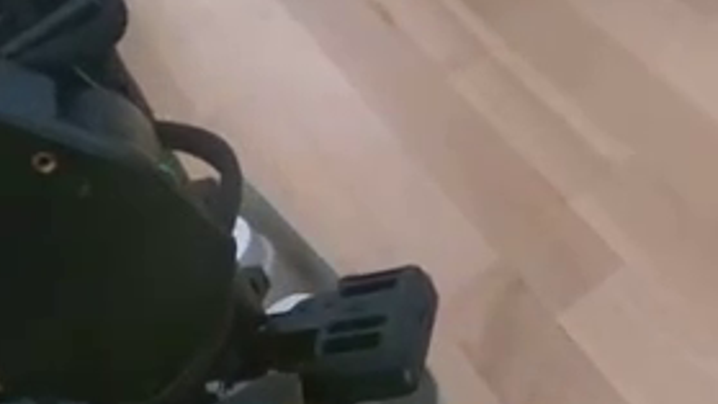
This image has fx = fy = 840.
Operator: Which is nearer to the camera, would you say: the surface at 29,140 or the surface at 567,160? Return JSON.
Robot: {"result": "surface at 29,140"}
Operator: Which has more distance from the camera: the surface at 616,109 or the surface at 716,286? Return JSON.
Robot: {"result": "surface at 616,109"}
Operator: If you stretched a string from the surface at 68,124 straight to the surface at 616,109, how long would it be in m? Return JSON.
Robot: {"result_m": 0.351}
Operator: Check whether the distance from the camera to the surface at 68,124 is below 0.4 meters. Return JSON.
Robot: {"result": true}
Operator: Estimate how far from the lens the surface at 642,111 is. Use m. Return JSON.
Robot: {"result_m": 0.463}
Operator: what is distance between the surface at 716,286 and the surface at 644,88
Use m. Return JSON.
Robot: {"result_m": 0.137}
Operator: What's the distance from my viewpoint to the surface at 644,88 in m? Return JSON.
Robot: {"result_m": 0.471}
